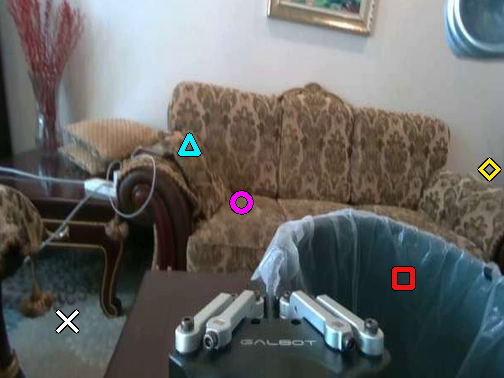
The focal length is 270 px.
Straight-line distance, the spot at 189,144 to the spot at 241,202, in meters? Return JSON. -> {"estimate_m": 0.43}
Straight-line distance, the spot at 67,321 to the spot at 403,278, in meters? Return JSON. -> {"estimate_m": 1.64}
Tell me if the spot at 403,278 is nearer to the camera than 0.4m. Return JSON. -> {"estimate": true}
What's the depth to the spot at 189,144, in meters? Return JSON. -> {"estimate_m": 1.45}
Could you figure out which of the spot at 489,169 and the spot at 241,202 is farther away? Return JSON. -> {"estimate": "spot at 489,169"}
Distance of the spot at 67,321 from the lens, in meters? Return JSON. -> {"estimate_m": 1.39}
